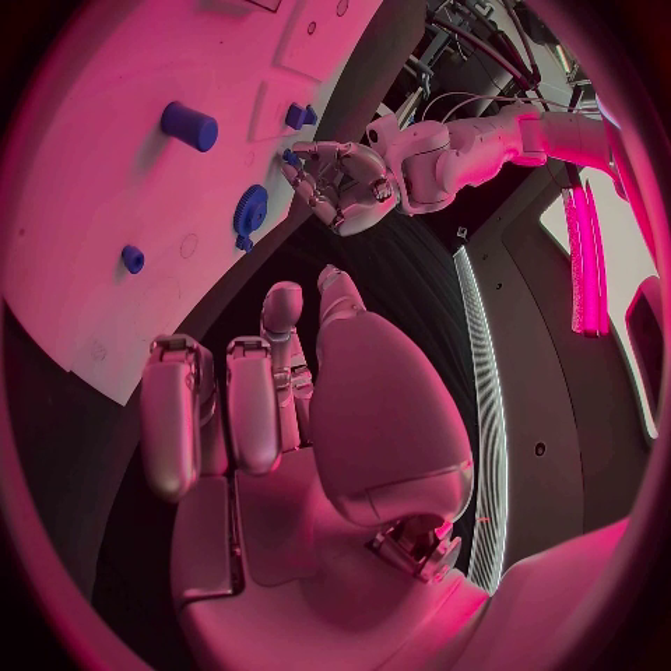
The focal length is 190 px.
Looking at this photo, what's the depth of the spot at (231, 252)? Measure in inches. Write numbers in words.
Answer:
Ten inches.
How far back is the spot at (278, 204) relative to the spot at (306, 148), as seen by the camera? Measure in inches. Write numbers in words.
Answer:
Four inches.
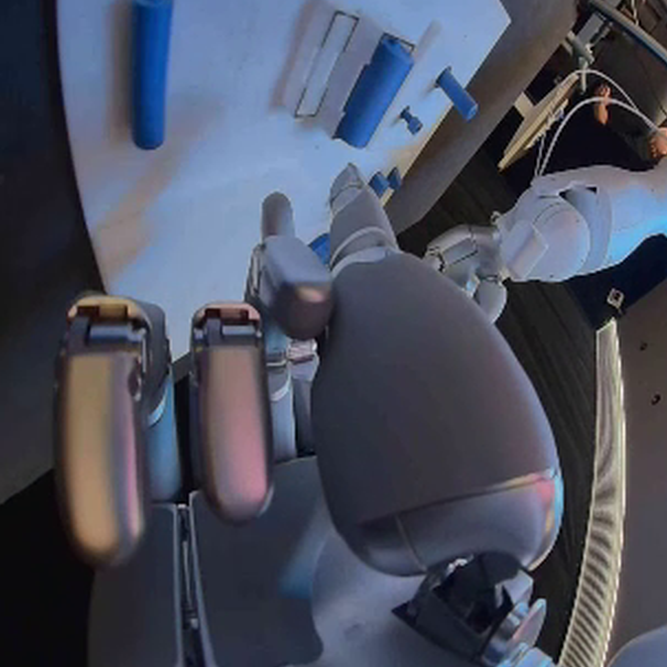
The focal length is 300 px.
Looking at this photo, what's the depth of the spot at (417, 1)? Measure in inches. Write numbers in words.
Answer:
Five inches.
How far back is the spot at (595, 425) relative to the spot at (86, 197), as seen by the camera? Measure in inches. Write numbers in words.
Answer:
Seventy inches.
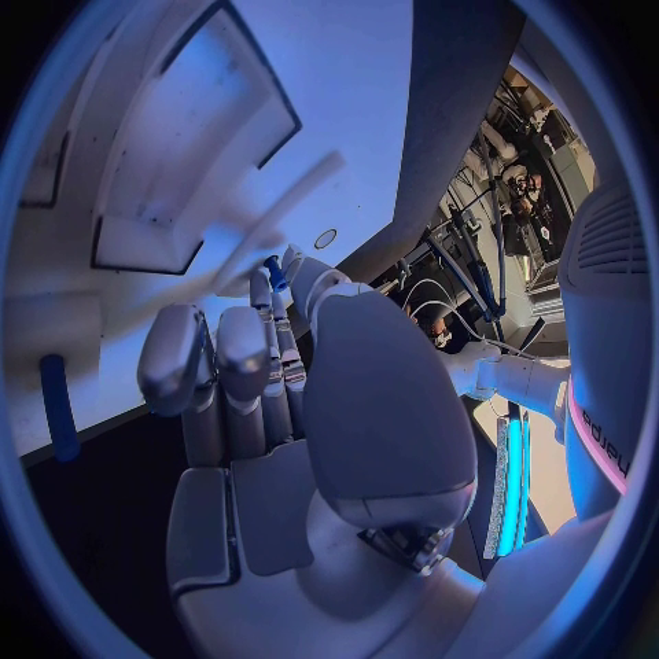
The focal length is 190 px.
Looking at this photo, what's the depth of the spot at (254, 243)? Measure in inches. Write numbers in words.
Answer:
Four inches.
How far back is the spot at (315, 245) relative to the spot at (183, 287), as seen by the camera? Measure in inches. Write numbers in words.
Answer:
Two inches.
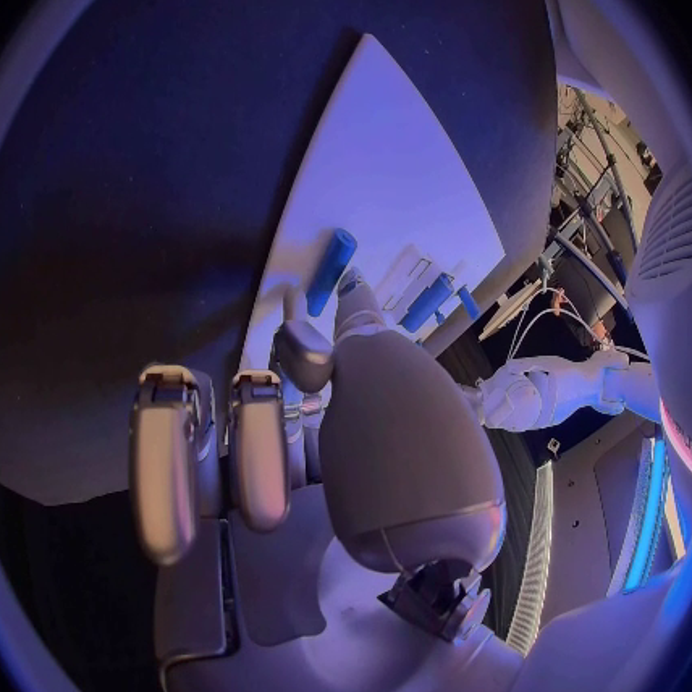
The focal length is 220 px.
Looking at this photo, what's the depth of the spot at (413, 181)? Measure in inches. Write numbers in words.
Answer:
Five inches.
